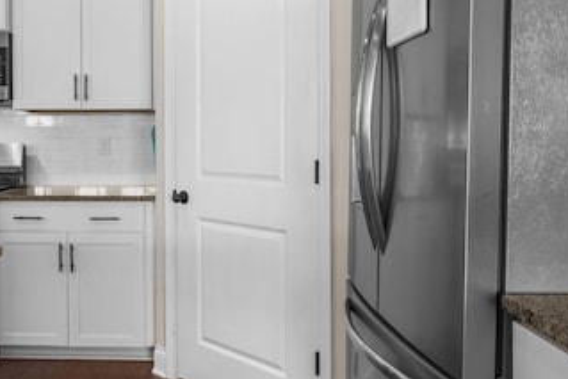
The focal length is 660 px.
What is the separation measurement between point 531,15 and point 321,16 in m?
1.27

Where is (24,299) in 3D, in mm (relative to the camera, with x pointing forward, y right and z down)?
(3448, -1395, 595)

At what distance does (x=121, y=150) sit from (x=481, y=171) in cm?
302

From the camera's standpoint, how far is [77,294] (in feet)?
11.4

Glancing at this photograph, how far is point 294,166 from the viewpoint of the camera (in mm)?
2666

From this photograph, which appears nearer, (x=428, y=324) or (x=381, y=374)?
(x=428, y=324)

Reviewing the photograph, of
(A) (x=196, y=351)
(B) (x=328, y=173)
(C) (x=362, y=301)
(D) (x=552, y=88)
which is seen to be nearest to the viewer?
(D) (x=552, y=88)

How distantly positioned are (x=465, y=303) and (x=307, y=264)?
1.30 metres

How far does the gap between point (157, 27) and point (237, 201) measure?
1.05 m

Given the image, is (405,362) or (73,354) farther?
(73,354)

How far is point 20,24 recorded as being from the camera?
3.65 meters

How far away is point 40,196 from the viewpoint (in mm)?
3414

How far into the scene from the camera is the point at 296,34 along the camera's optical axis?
8.63 ft

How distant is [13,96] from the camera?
368cm

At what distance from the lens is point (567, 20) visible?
1358 millimetres

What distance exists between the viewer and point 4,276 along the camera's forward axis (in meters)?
3.42

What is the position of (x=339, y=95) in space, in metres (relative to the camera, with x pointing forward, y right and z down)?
(2.52, 0.20, -0.36)

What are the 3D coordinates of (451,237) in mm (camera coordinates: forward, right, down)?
(1427, 336, 96)

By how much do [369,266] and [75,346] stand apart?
2.15m

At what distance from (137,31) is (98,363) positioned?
187cm

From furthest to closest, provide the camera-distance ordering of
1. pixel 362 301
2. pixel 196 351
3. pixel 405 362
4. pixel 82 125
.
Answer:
pixel 82 125 > pixel 196 351 > pixel 362 301 > pixel 405 362

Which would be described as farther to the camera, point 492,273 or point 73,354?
point 73,354

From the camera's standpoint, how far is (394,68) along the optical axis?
1.72 m
